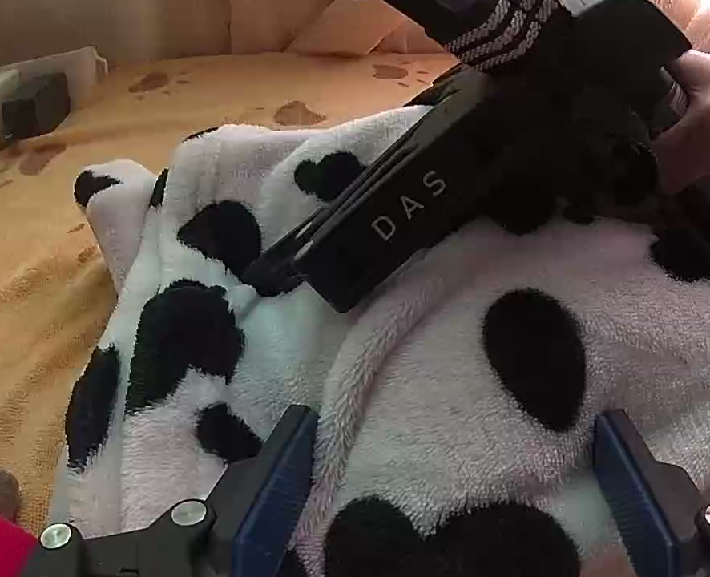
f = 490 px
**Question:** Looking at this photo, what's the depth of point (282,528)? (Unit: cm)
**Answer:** 9.0 cm.

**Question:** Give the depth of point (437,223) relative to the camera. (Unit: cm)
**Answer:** 11.9 cm.

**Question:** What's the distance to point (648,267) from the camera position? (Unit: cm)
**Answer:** 11.8 cm.

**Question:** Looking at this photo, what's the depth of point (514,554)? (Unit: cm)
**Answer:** 9.3 cm.

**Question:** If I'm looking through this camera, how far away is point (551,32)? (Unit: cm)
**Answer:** 9.4 cm.

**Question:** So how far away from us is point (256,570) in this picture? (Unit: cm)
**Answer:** 7.6 cm.

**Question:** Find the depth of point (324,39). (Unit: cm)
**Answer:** 44.6 cm.

